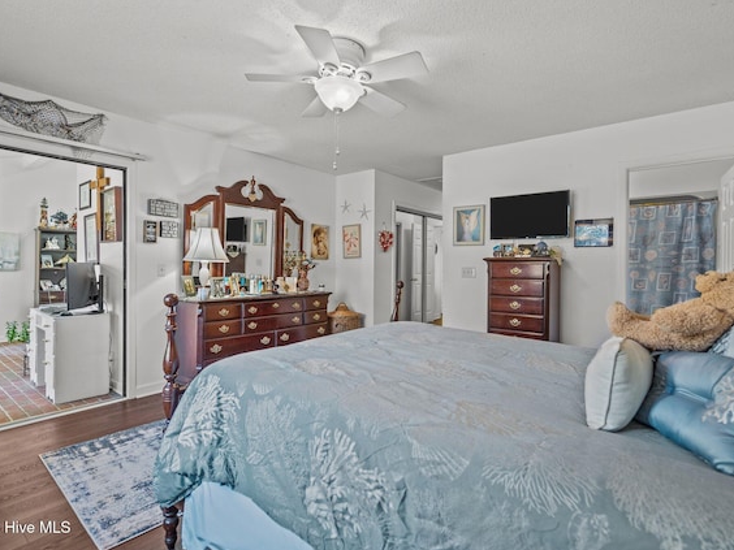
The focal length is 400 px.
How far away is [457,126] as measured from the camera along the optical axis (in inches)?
145

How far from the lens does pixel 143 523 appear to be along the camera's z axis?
73.4 inches

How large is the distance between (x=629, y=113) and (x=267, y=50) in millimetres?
2959

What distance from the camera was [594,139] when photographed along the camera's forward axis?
3.70 metres

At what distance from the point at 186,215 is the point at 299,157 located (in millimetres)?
1514

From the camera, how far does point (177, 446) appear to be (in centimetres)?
155

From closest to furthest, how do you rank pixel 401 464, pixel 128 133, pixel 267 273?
pixel 401 464
pixel 128 133
pixel 267 273

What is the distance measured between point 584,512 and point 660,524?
0.12m

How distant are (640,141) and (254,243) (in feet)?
12.9

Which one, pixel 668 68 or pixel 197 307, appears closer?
pixel 668 68

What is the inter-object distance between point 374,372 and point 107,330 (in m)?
3.25

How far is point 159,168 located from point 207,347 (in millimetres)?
1761

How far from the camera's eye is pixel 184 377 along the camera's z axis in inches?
148

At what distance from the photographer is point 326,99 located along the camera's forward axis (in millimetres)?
2402

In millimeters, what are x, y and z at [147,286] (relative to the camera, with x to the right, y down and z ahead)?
(-2058, 111, 3732)

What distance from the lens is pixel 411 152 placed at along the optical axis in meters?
4.53

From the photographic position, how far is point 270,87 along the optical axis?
289 centimetres

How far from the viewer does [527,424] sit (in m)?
1.07

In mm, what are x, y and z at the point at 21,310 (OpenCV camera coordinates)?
(-4786, 488, 5512)

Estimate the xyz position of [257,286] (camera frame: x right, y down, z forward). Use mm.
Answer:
(-1167, 126, 4215)

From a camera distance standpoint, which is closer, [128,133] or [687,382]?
[687,382]

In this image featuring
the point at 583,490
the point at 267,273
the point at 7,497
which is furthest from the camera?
the point at 267,273

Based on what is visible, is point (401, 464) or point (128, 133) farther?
point (128, 133)
